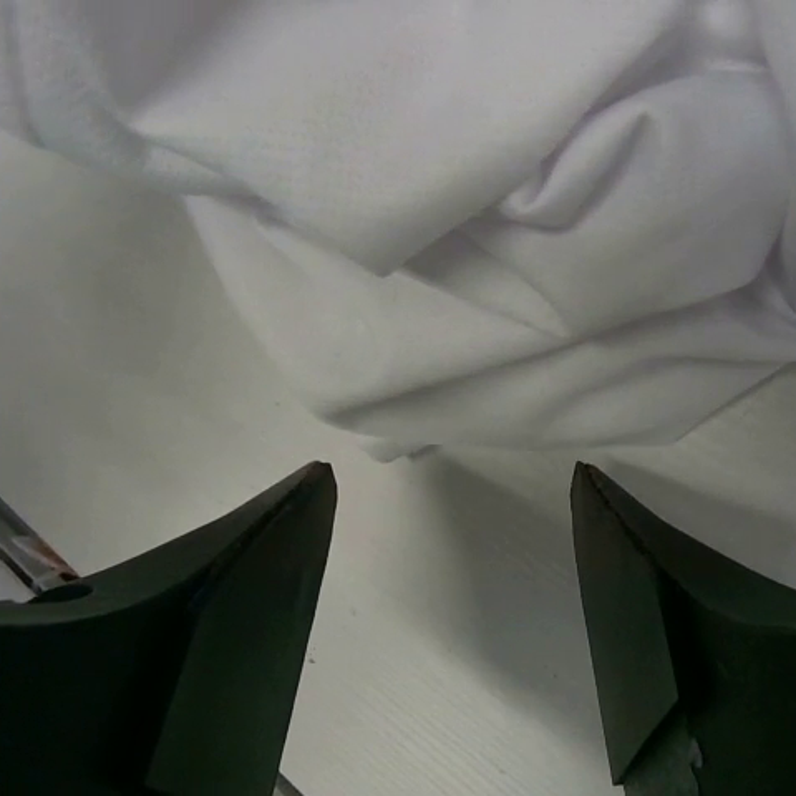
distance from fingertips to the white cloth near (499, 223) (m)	0.07
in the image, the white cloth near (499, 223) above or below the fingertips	above
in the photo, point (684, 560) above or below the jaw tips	below
